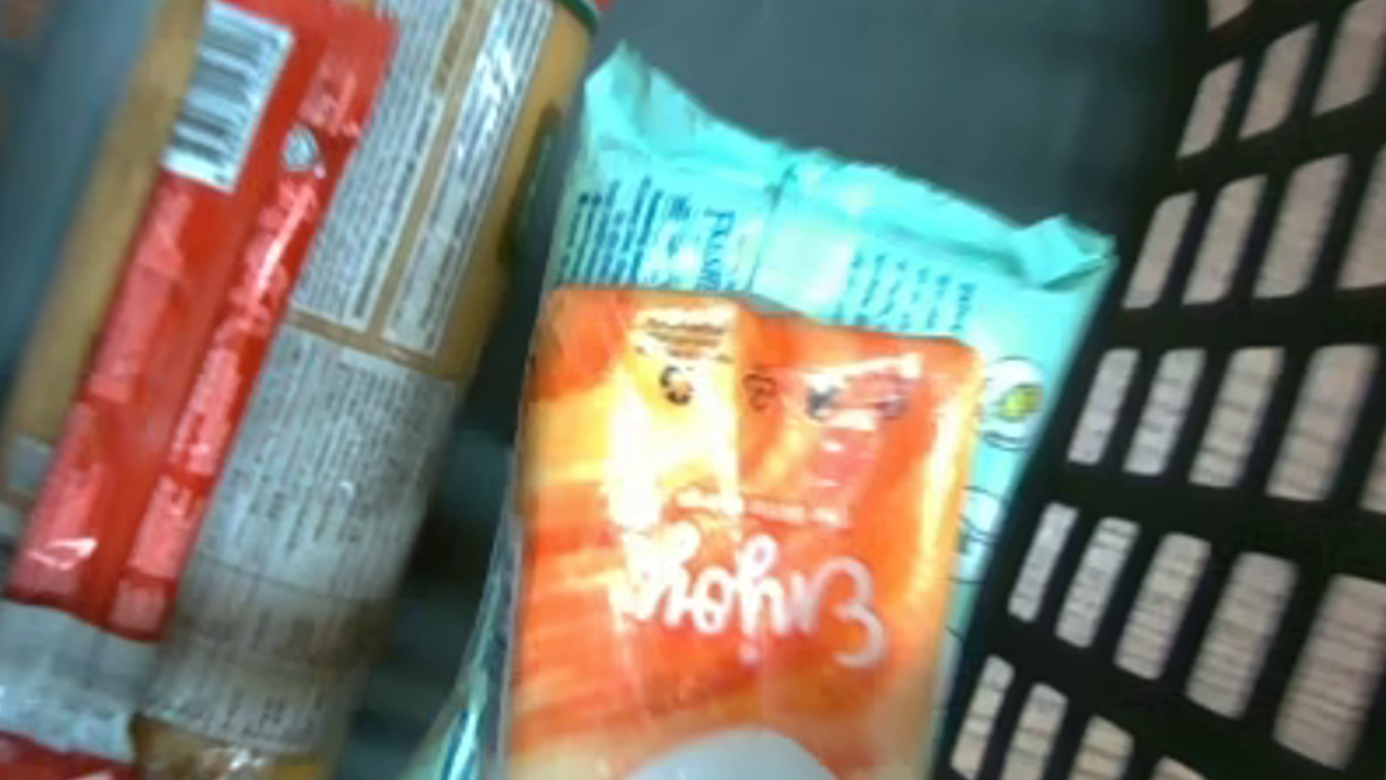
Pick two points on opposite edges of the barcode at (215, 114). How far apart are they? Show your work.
True size ~ 3.2 cm
Edge pixels: (192, 175), (253, 15)
Size in pixels = sqrt((253 - 192)**2 + (175 - 15)**2) = 171 px
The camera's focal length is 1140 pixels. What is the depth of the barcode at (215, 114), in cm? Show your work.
Depth = focal length * true size / size in pixels = 1140 * 3.2 / 171 = 21.3 cm
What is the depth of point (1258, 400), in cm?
19.8
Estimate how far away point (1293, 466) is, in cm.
18.2
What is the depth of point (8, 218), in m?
0.23
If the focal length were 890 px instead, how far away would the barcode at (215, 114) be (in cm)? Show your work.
Depth = focal length * true size / size in pixels = 890 * 3.2 / 171 = 16.7 cm
